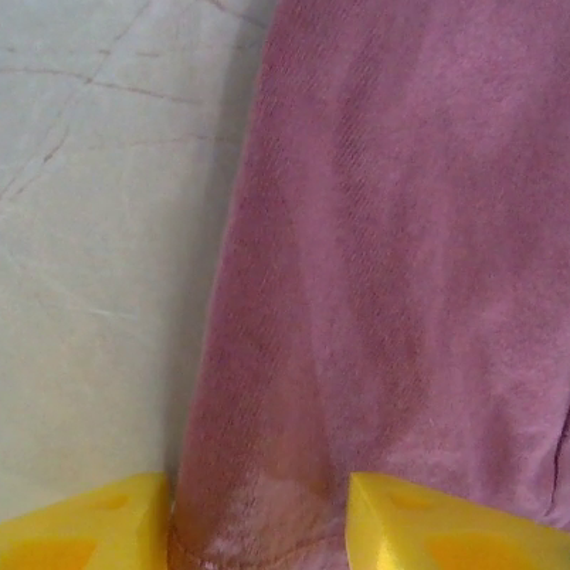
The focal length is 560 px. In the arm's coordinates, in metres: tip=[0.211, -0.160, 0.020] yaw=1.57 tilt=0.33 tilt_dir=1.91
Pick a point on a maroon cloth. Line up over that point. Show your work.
Maroon cloth: pixel (465, 299)
Going straight down, the gripper lands at: (259, 501)
Gap right in the image ≈ 0.036 m
Gap up in the image ≈ 0.032 m
Image right, in the arm's axes = (cos(yaw), sin(yaw)) = (cos(1.57), sin(1.57)) = (0.001, 1.000)
Image up, in the arm's axes = (-sin(yaw), cos(yaw)) = (-1.000, 0.001)
Move = gap right * image right + gap up * image up = 0.036 * (0.001, 1.000) + 0.032 * (-1.000, 0.001) = (-0.032, 0.036) m
New position = tip + move = (0.211, -0.160) + (-0.032, 0.036) = (0.179, -0.124) m
Length of the move = sqrt((-0.032)^2 + 0.036^2) = 0.048 m
Lined up already (within 0.02 m)? 0.048 >= 0.02, so no
